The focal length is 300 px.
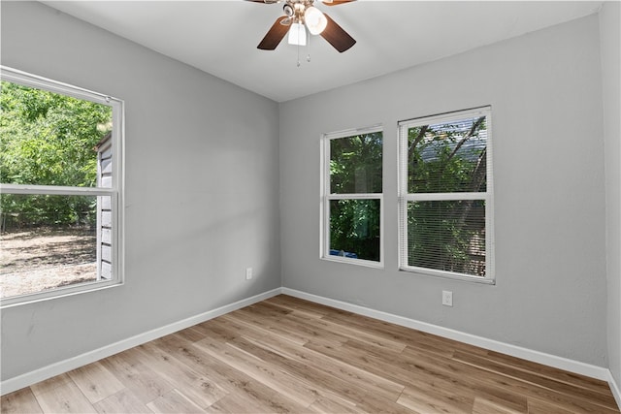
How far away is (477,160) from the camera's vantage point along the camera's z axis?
2594 millimetres

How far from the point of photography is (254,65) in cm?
291

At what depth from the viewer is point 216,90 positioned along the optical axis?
10.3 ft

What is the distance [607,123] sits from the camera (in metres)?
1.97

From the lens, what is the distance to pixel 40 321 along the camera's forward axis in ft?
6.60

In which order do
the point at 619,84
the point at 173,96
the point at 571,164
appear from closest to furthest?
the point at 619,84 < the point at 571,164 < the point at 173,96

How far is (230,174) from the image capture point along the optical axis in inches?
130

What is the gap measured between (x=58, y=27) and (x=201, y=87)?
44.1 inches

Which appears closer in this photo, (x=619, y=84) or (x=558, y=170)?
(x=619, y=84)

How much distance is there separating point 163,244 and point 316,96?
2.33 m

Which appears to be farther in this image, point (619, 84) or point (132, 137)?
point (132, 137)

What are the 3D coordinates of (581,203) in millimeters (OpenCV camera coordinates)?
(1893, -27, 2115)

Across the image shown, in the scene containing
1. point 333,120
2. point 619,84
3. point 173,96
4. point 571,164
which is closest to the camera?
point 619,84

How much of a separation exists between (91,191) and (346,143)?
8.04ft

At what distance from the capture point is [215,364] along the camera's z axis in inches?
88.2

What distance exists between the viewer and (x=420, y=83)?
2.83 m

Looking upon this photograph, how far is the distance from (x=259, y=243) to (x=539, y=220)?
8.95ft

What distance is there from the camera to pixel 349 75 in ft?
10.1

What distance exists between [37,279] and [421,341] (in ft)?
9.67

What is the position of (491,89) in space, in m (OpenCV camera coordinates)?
(1.48, -0.96, 2.47)

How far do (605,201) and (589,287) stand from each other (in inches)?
23.7

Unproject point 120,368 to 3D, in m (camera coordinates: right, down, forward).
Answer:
(-1.35, 1.16, 2.16)
